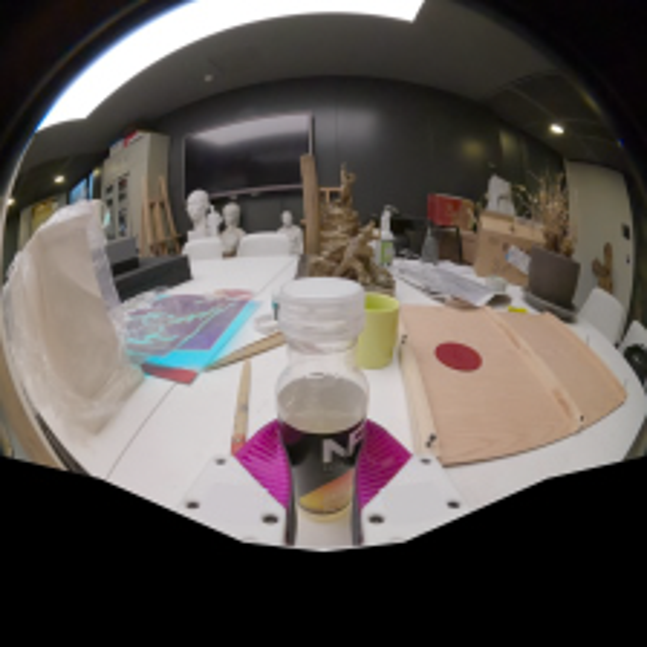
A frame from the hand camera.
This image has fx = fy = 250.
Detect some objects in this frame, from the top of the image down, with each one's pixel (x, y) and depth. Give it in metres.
- black television screen: [261, 154], 2.114 m
- white plaster bust: [197, 203], 2.126 m
- cardboard box: [457, 212], 1.909 m
- cardboard box: [498, 232], 0.818 m
- white plaster bust: [232, 235], 2.366 m
- wooden easel: [160, 238], 2.278 m
- white chair: [252, 244], 1.616 m
- white chair: [212, 246], 1.749 m
- brown driftwood sculpture: [353, 258], 0.632 m
- yellow-green mug: [376, 345], 0.359 m
- wooden paintbrush: [241, 420], 0.276 m

